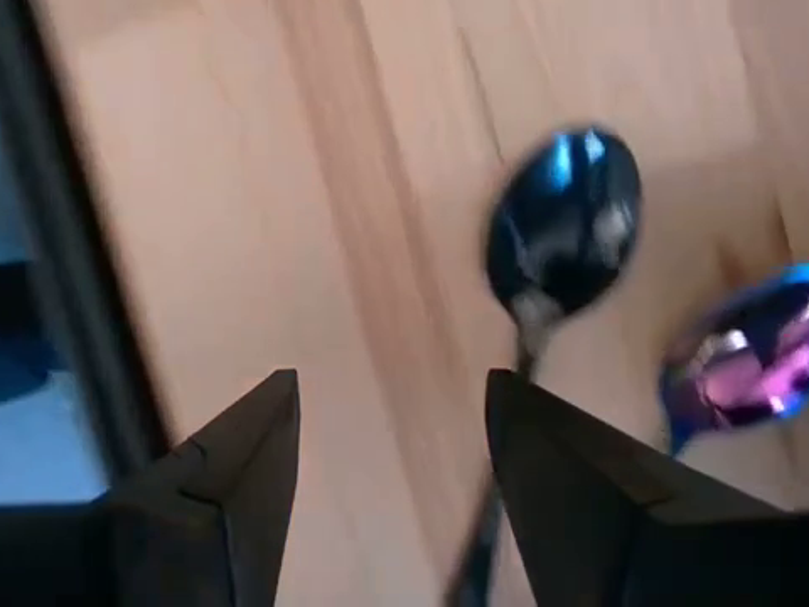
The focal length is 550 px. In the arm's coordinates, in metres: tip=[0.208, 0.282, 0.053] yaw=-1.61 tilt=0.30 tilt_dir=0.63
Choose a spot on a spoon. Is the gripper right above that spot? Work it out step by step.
Spoon: pixel (747, 365)
Going straight down, the gripper lands at: (419, 337)
Error right in the picture: about 0.090 m
Error up in the picture: about -0.003 m
Picture right, in the arm's axes = (cos(yaw), sin(yaw)) = (cos(-1.61), sin(-1.61)) = (-0.039, -0.999)
Picture up, in the arm's axes = (-sin(yaw), cos(yaw)) = (0.999, -0.039)
Move = error right * picture right + error up * picture up = 0.090 * (-0.039, -0.999) + (-0.003) * (0.999, -0.039) = (-0.007, -0.090) m
New position = tip + move = (0.208, 0.282) + (-0.007, -0.090) = (0.201, 0.192) m
Length of the move = sqrt((-0.007)^2 + (-0.090)^2) = 0.090 m
Lined up (within 0.02 m)? 0.090 >= 0.02, so no
